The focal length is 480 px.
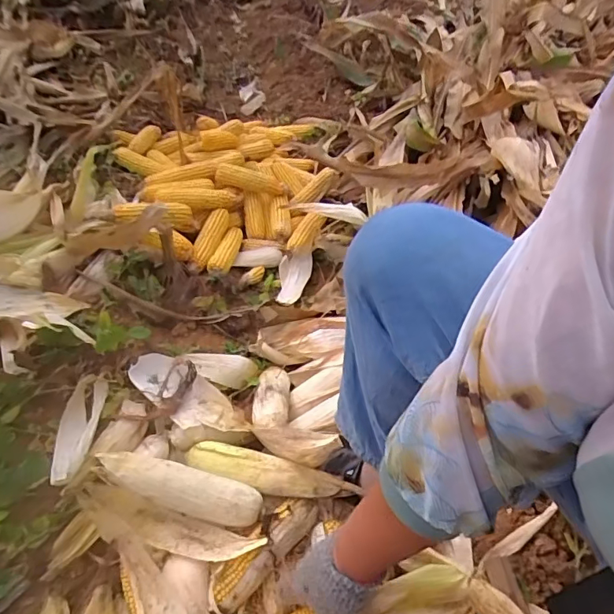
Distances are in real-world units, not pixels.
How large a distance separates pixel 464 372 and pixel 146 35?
2.60 meters

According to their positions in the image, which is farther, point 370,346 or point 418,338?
point 370,346

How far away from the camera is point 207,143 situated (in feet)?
4.66

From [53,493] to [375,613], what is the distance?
429 mm

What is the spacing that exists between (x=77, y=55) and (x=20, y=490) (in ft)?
7.81

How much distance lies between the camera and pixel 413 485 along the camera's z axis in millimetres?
367

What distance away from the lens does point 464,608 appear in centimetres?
59.1

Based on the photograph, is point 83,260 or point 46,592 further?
point 83,260

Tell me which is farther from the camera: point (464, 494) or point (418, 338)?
point (418, 338)

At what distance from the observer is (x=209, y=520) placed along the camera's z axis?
637 millimetres

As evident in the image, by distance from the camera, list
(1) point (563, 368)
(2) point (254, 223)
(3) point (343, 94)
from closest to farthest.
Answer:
(1) point (563, 368)
(2) point (254, 223)
(3) point (343, 94)

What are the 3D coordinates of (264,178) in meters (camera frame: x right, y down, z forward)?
(-0.113, -0.347, 1.299)

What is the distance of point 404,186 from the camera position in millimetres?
1162

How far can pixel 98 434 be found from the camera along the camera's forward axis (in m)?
0.68

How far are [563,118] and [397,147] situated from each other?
0.72 metres

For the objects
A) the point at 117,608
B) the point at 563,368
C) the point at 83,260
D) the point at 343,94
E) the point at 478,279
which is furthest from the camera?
the point at 343,94

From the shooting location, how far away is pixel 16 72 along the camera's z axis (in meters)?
1.73

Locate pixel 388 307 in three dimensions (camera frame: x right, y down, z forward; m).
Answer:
(0.072, 0.000, 0.425)

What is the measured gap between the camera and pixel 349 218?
1.18m

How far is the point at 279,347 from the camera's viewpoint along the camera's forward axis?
957 mm

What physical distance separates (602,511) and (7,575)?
619mm

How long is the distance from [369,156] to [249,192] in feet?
1.33

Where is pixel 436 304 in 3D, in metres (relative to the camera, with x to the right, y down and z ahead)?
(0.109, -0.002, 0.405)
